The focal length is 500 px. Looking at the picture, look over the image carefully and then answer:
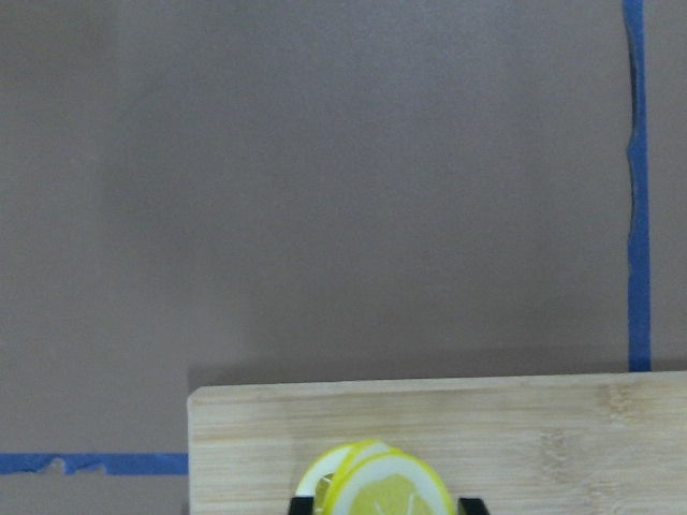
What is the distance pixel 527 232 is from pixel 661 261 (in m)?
0.063

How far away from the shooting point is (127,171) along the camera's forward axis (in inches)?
9.23

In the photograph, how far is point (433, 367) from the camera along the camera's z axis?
0.751 feet

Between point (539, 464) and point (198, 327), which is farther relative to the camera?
point (198, 327)

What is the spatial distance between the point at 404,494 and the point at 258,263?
119mm

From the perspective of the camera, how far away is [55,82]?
23.6cm

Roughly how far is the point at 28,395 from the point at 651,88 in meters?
0.325

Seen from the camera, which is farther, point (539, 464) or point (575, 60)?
point (575, 60)

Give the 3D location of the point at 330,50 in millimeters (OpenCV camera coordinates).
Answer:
(-7, -97, 234)

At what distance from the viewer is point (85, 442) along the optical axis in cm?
23.1

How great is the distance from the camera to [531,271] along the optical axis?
0.752ft

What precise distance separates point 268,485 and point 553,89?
219mm

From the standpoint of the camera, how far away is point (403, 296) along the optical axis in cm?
23.0

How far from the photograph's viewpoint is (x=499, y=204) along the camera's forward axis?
23.1cm

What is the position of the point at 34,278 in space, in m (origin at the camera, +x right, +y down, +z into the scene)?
(-0.146, 0.011, 0.234)

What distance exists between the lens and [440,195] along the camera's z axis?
231 millimetres

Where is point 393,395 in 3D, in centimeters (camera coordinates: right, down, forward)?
(2.1, 5.9, 21.1)

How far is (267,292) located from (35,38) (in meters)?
0.165

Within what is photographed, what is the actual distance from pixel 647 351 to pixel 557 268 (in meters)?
0.055

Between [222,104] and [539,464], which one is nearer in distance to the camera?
[539,464]

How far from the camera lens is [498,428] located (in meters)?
0.209
